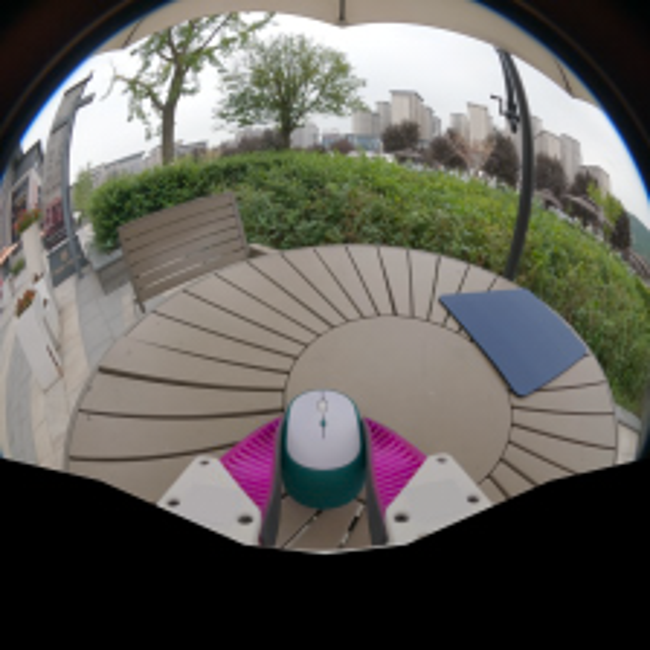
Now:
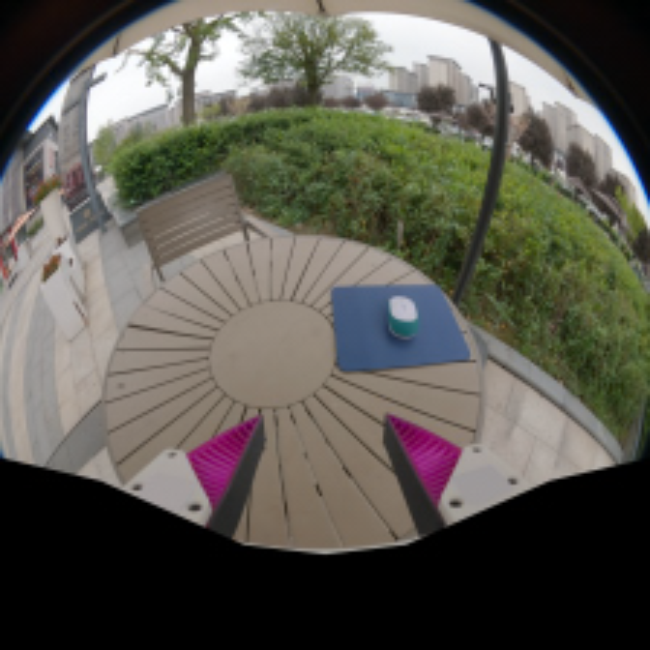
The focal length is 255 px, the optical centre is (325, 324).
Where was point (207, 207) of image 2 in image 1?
[204, 228]
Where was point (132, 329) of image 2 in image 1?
[104, 375]
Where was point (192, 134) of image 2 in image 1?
[172, 174]
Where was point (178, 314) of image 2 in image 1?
[193, 349]
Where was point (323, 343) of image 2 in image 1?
[478, 367]
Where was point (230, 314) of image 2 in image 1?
[301, 343]
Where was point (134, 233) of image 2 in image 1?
[112, 278]
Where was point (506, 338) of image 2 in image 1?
hidden
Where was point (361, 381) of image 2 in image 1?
[541, 403]
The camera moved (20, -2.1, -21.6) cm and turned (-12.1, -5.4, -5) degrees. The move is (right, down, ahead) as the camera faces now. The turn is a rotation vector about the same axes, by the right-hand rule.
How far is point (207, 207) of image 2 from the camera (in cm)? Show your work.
In image 1: (204, 228)
Lens distortion: too large to triangulate
Estimated depth ≈ 95.4 cm
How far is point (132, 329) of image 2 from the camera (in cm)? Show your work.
In image 1: (104, 375)
Lens distortion: too large to triangulate
Estimated depth ≈ 47.7 cm
